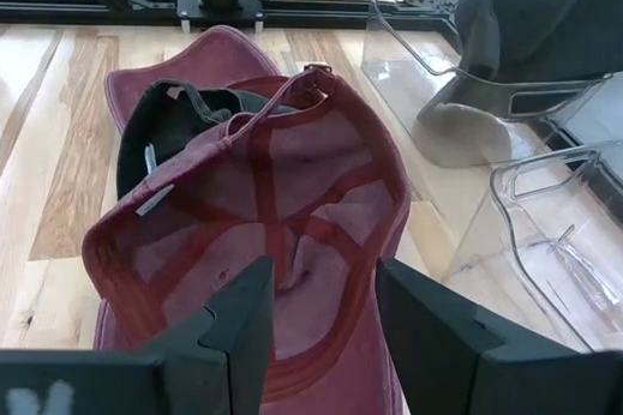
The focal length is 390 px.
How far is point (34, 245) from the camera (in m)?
0.299
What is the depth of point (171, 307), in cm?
24.3
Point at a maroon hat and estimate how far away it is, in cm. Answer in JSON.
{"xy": [282, 187], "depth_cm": 29.1}
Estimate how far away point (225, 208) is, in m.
0.288
